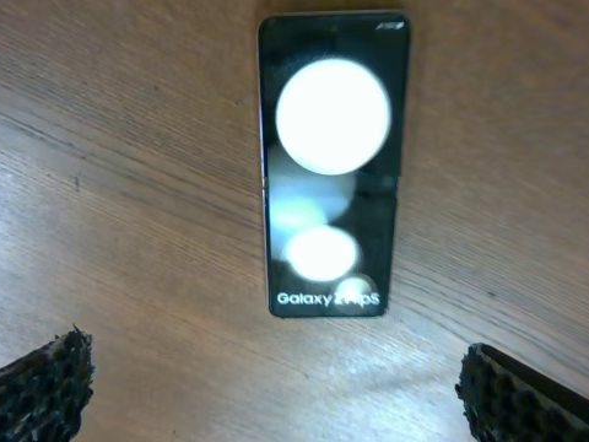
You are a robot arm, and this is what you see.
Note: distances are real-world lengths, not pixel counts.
Tell me how far it is between point column 458, row 184 and point column 349, row 194. 5.9cm
Assess if point column 70, row 177 is at a larger distance from the camera than point column 231, row 343. Yes or no? no
How far off is point column 410, row 285 from whoever took this picture? 23.7cm
If I'm looking through this camera, how far away is point column 287, row 319? 24.8cm
point column 295, row 289 further than 41cm from cam
Yes or no? no
